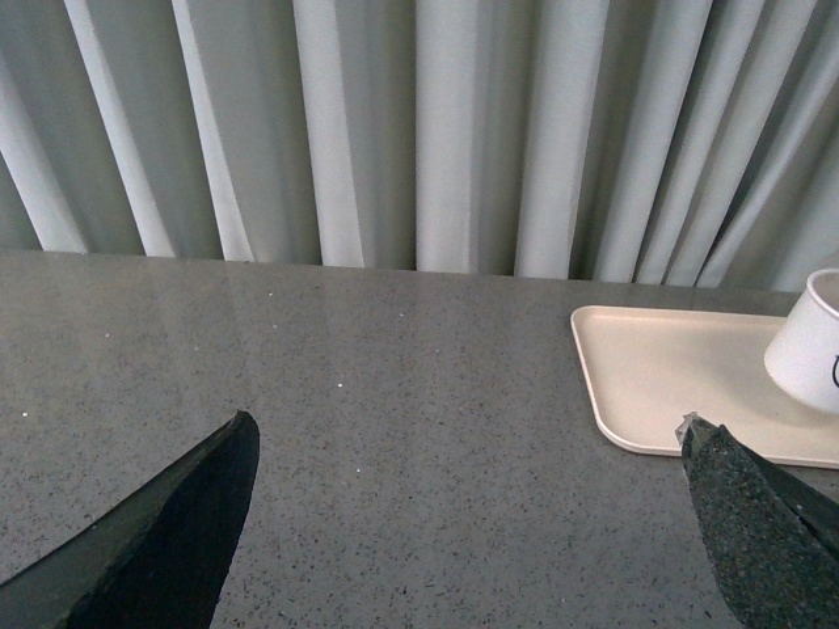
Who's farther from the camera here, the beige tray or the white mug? beige tray
